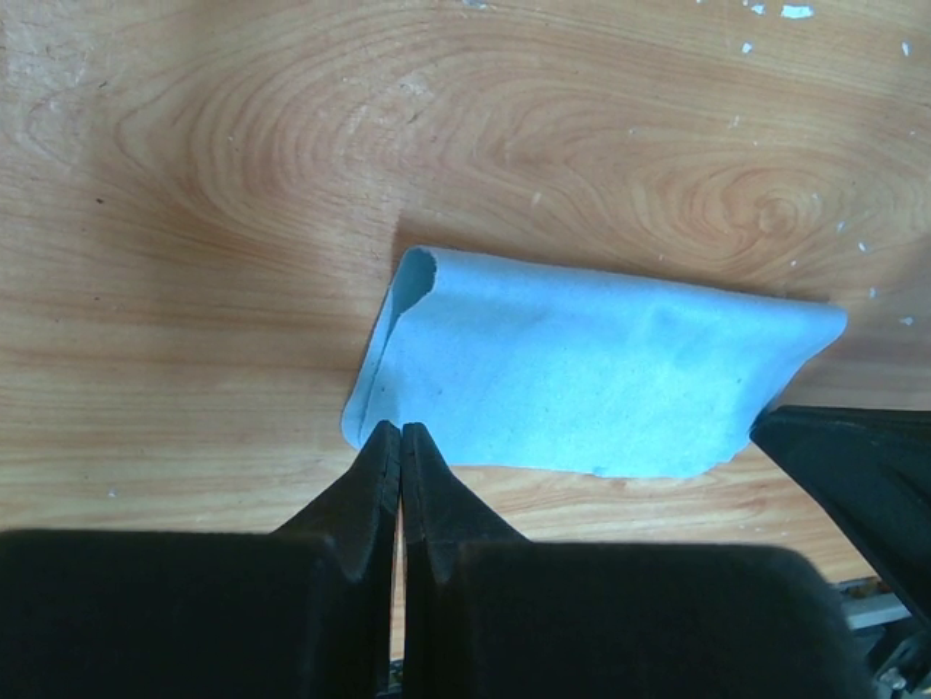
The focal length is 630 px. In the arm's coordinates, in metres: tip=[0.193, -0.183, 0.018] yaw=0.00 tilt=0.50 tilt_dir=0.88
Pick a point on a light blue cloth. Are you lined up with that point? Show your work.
Light blue cloth: at (568, 370)
Where the gripper would land: (390, 411)
Error right in the image ≈ 0.049 m
Error up in the image ≈ 0.005 m
Image right, in the arm's axes = (cos(yaw), sin(yaw)) = (cos(0.00), sin(0.00)) = (1.000, 0.000)
Image up, in the arm's axes = (-sin(yaw), cos(yaw)) = (0.000, 1.000)
Move = error right × image right + error up × image up = 0.049 × (1.000, 0.000) + 0.005 × (0.000, 1.000) = (0.049, 0.005) m
Target = tip + move = (0.193, -0.183) + (0.049, 0.005) = (0.242, -0.178) m
Length of the move = √(0.049² + 0.005²) = 0.049 m
Lined up (within 0.02 m)? 0.049 ≥ 0.02, so no
